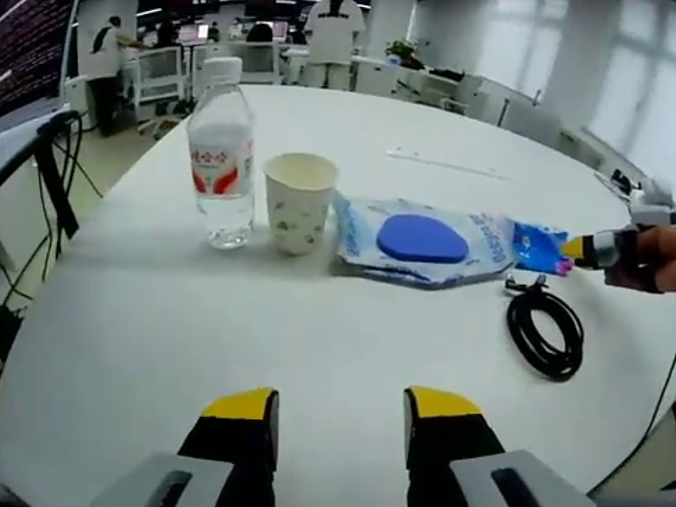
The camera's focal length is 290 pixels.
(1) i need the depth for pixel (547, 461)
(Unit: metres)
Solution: The depth is 0.148 m.
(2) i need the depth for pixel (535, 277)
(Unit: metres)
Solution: The depth is 0.322 m.
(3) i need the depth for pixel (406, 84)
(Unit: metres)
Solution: The depth is 2.905 m.
